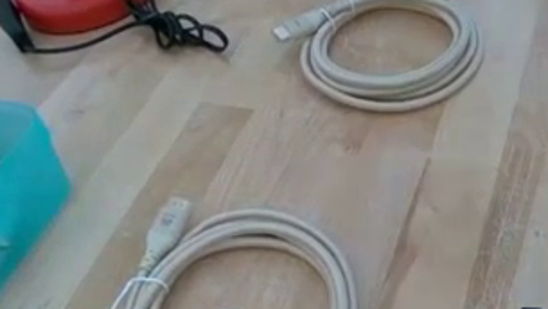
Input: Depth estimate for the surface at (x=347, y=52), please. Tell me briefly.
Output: Roughly 48.6cm.
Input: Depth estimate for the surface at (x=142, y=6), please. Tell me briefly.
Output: Roughly 57.1cm.
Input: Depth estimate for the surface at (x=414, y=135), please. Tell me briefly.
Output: Roughly 40.8cm.
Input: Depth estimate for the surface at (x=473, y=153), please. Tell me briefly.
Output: Roughly 38.6cm.
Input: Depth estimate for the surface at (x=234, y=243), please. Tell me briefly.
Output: Roughly 37.1cm.
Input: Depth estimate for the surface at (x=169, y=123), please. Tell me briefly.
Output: Roughly 47.2cm.
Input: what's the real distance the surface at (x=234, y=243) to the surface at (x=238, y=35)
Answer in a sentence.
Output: I get 22.9cm.
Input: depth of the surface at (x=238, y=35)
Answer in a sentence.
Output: It's roughly 53.5cm from the lens.
